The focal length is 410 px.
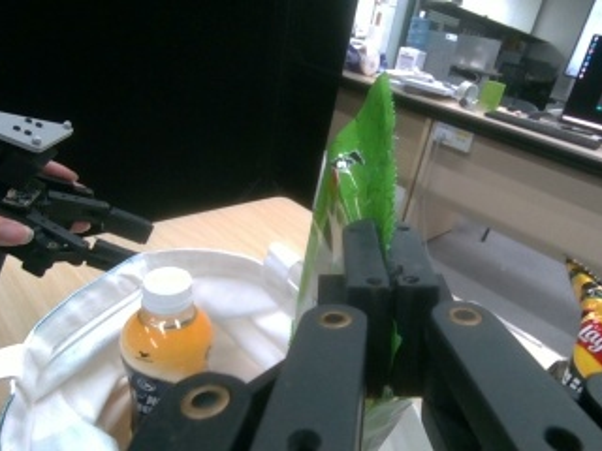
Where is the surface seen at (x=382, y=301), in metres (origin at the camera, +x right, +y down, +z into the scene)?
(0.016, 0.015, 0.078)

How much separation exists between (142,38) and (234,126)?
1.406ft

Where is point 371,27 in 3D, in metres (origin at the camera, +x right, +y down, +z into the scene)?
(0.389, -1.088, 2.211)

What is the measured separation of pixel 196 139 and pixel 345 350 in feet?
5.032

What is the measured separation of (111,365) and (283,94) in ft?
4.490

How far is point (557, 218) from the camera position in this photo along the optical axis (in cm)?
139.9

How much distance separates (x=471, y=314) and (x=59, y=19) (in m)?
1.354

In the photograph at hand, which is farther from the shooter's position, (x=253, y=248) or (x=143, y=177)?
(x=143, y=177)

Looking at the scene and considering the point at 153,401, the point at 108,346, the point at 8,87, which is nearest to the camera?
the point at 153,401

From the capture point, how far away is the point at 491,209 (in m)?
1.572

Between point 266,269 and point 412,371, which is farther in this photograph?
point 266,269

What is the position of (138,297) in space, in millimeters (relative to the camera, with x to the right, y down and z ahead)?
(-130, 59, 343)

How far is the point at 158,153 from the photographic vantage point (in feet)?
4.741

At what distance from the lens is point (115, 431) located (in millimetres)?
318

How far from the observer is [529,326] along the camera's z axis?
156.7 cm

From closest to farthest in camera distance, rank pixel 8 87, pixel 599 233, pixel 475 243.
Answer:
pixel 8 87, pixel 599 233, pixel 475 243

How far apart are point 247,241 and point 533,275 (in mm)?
1796

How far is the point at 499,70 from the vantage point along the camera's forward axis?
4.185 metres

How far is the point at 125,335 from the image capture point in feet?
0.917

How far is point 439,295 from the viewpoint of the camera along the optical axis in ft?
0.253

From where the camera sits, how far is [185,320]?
281 mm

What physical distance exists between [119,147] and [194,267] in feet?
3.797

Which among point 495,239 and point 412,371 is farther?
point 495,239
